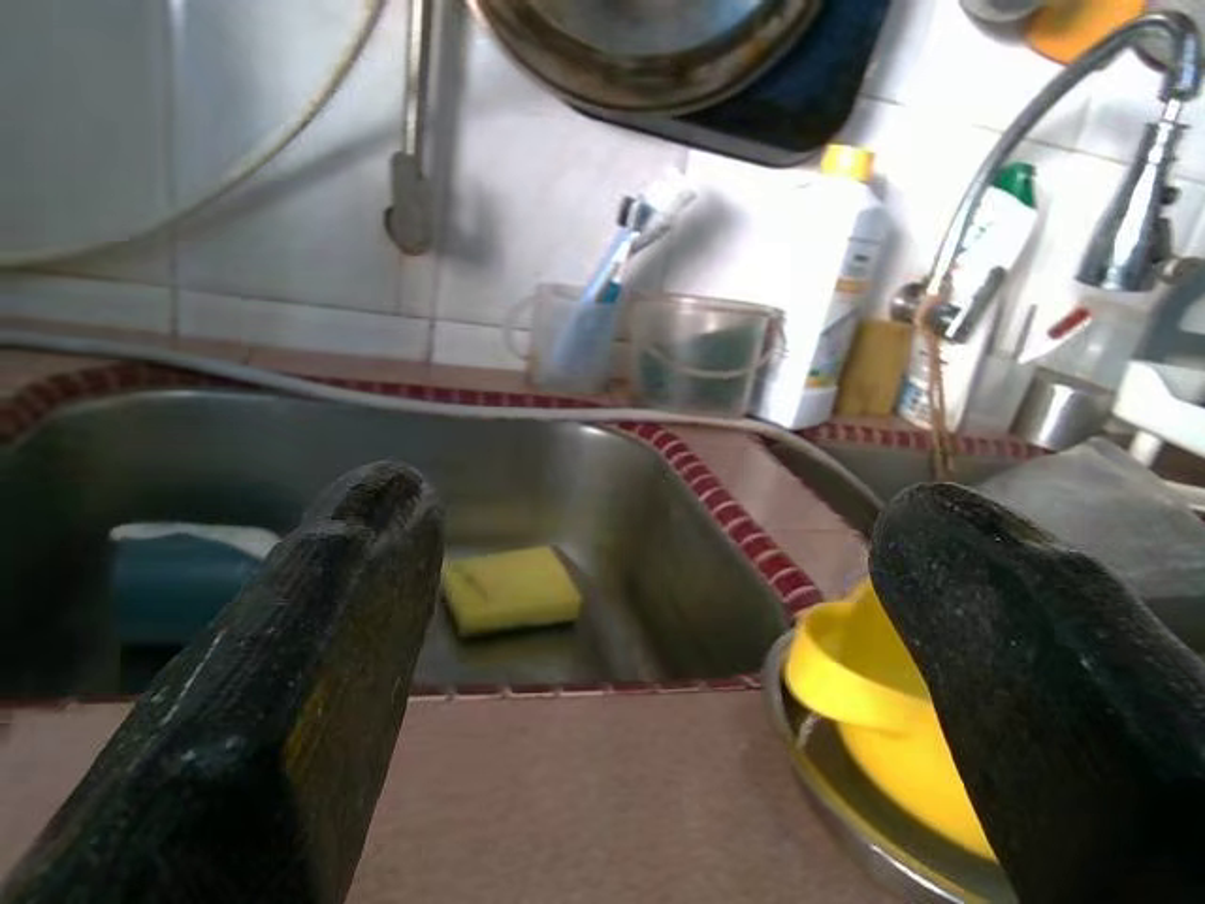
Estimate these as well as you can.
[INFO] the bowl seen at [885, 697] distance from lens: 214 millimeters
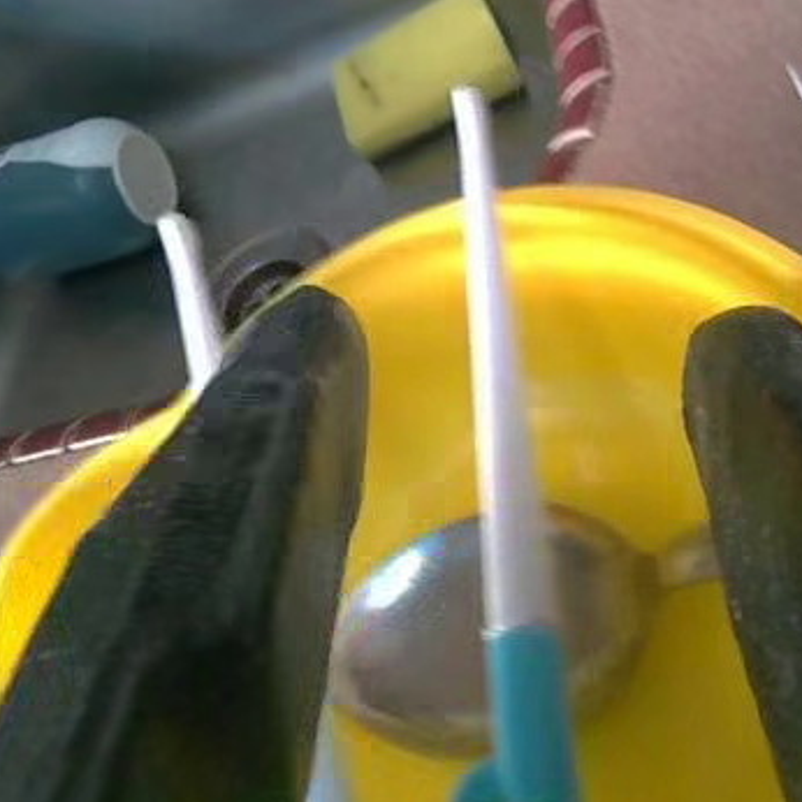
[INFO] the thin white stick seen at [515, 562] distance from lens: 99 millimeters
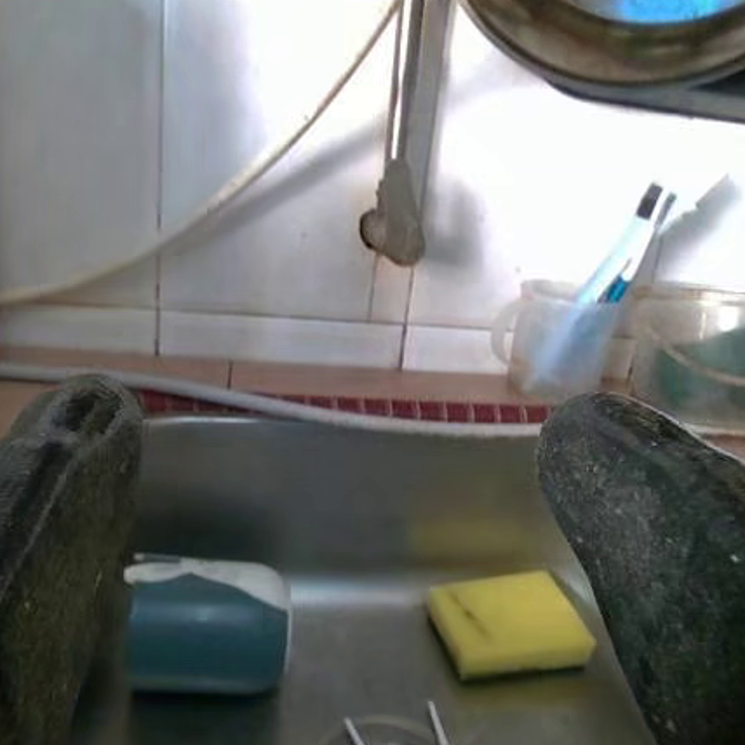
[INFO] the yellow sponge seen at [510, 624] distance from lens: 471 millimeters
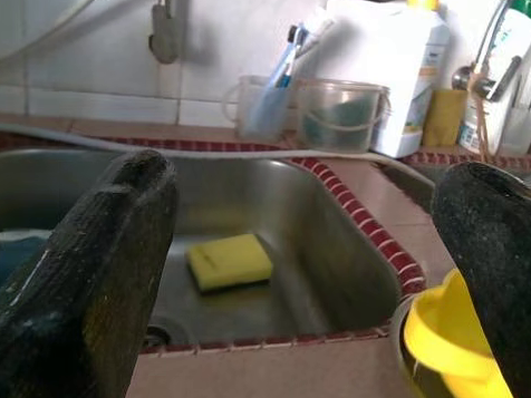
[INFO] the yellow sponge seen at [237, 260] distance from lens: 566 millimeters
